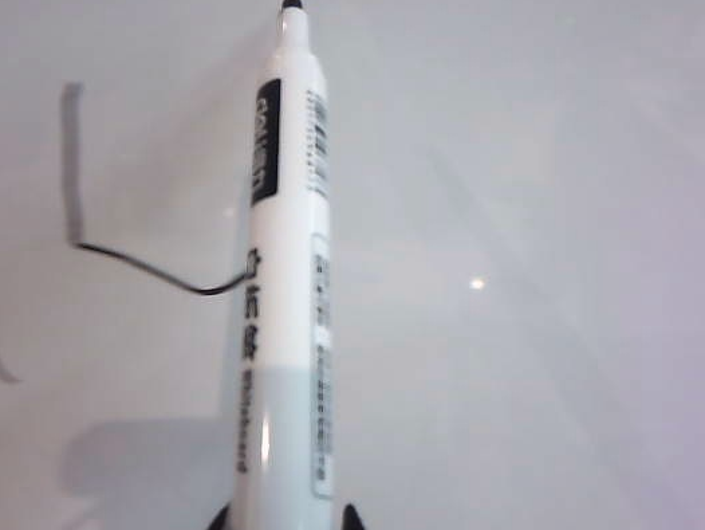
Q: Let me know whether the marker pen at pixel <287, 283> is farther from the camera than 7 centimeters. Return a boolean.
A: true
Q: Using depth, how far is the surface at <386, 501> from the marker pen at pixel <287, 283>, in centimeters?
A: approximately 18.9 centimeters
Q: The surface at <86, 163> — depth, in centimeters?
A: approximately 20.7 centimeters
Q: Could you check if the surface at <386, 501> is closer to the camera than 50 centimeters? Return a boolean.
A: true
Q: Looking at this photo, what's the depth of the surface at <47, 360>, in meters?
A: approximately 0.249 meters
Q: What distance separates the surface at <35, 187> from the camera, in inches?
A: approximately 8.4 inches
